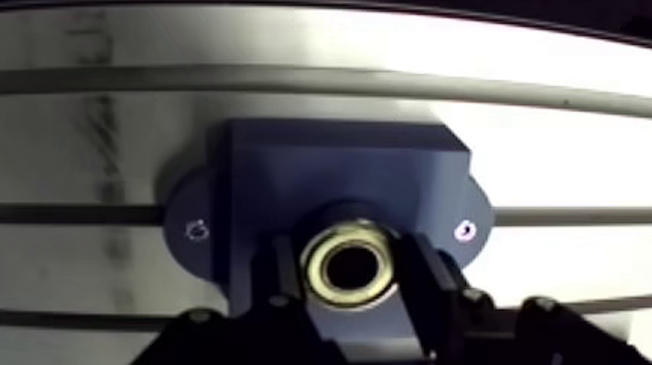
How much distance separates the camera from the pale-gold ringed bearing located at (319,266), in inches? 6.9 in
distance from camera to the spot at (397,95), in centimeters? 19.4 cm
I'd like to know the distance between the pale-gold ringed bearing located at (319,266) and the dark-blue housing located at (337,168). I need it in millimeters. 30 mm
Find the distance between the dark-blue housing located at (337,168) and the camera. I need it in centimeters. 17.4 cm
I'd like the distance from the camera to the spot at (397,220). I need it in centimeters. 18.5 cm
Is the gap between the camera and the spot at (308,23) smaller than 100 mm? nope
